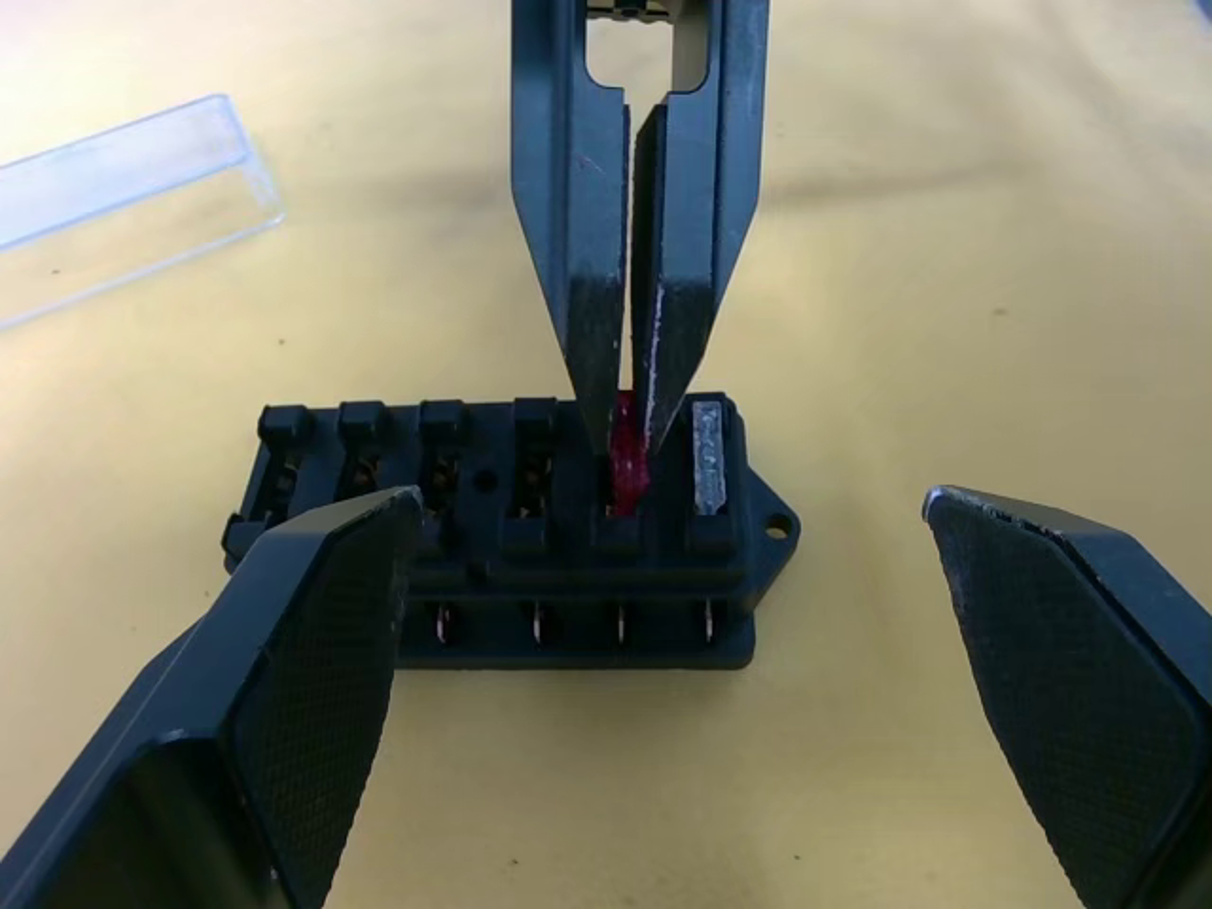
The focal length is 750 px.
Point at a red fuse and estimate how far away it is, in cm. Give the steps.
Location: (629, 453)
Endpoints: (623, 390), (633, 513)
Size in the image = √((633 - 623)² + (513 - 390)²) = 123 px
Actual size ≈ 2.0 cm
Depth = focal length × actual size / size in the image = 750 × 2.0 / 123 = 12.2 cm
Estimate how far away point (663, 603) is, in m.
0.131
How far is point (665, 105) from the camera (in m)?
0.095
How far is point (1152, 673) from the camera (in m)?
0.061
